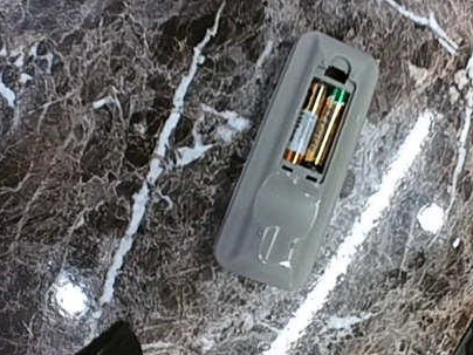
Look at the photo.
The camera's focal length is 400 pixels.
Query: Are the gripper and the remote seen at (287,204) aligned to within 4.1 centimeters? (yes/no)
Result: yes
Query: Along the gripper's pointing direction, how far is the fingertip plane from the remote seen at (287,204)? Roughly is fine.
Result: 9 centimeters
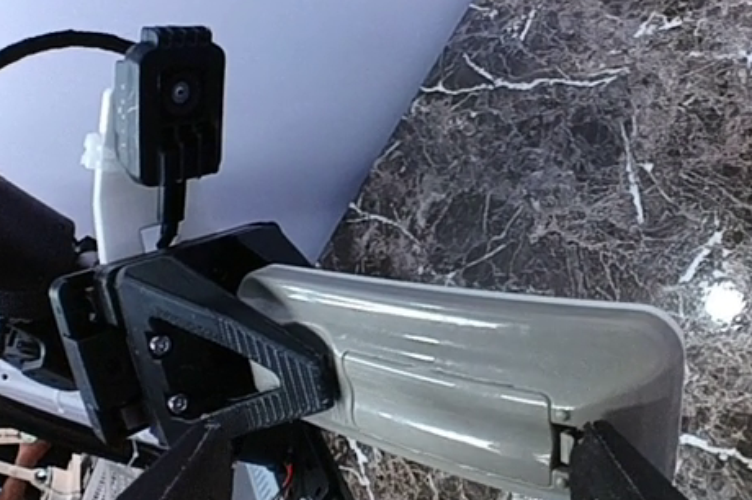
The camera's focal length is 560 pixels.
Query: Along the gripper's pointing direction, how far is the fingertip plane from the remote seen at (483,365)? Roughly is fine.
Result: 2 centimeters
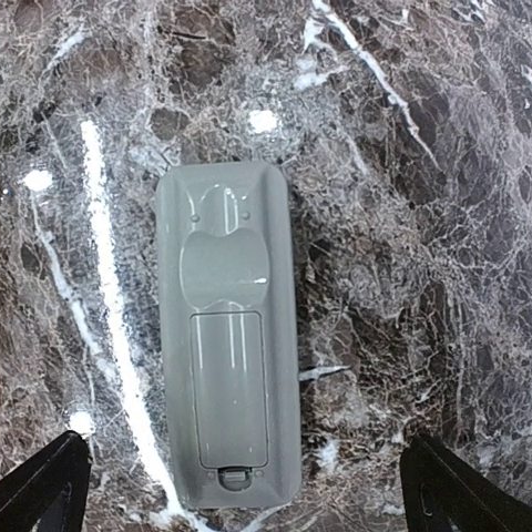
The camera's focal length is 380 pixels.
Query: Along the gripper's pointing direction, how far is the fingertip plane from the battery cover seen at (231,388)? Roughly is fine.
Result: 3 centimeters
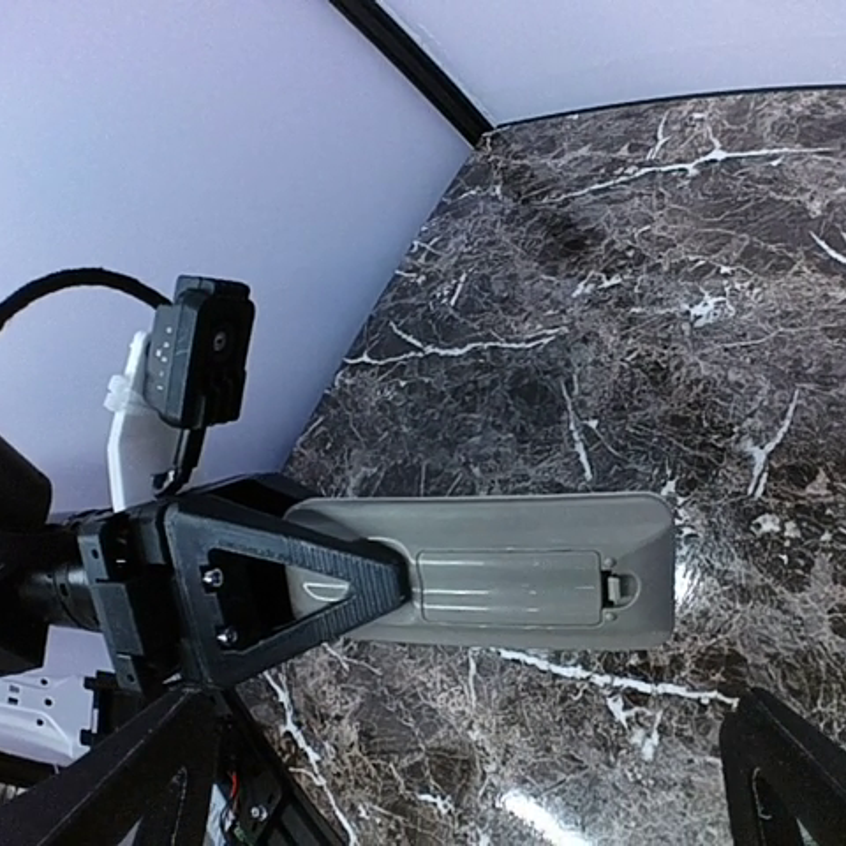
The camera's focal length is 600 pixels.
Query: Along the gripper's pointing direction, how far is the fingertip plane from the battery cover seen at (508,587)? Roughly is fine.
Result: 8 centimeters
